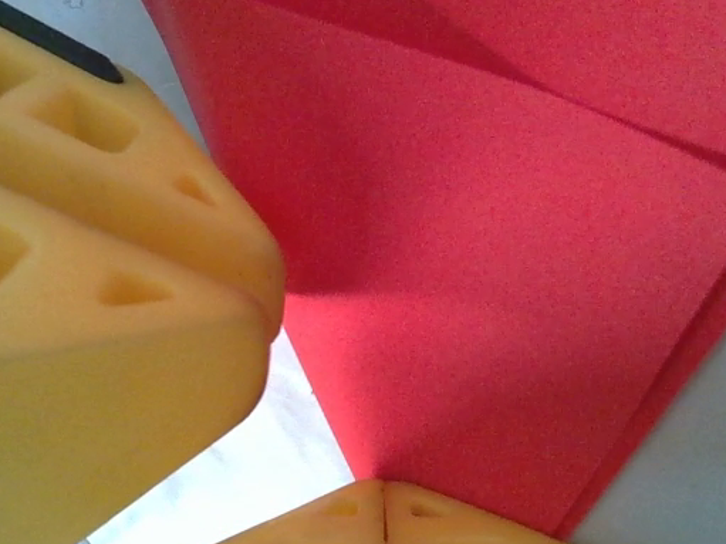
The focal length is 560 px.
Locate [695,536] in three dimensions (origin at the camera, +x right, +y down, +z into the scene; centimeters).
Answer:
(3.8, 3.0, 6.0)

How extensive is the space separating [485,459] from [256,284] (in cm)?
3.9

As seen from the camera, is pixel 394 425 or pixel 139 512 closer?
pixel 394 425

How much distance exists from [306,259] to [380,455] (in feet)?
0.108

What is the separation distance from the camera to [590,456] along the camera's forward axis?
0.064 m

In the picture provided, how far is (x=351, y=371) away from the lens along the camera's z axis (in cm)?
8.7

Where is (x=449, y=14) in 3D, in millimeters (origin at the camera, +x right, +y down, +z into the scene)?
(10, -29, 63)

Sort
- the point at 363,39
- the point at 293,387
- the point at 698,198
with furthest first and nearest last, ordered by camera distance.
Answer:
1. the point at 293,387
2. the point at 363,39
3. the point at 698,198

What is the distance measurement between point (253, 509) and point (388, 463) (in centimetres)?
4.7

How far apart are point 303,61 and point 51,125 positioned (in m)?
0.033

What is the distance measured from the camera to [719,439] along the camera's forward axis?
0.185 feet

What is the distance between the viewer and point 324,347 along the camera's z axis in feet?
0.295

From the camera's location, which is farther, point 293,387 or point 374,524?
point 293,387

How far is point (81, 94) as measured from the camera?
6.9cm

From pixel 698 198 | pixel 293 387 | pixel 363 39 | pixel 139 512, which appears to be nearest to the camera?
pixel 698 198

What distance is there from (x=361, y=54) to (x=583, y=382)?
0.048 meters

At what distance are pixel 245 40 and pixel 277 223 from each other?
0.027m

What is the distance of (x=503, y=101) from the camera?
0.061 metres

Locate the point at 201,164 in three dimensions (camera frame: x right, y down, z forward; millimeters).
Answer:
(-20, -13, 71)

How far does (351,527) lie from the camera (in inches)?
2.85

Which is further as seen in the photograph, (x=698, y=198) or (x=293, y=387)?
(x=293, y=387)

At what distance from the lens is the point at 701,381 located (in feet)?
0.185

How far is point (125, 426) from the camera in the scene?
1.91 inches
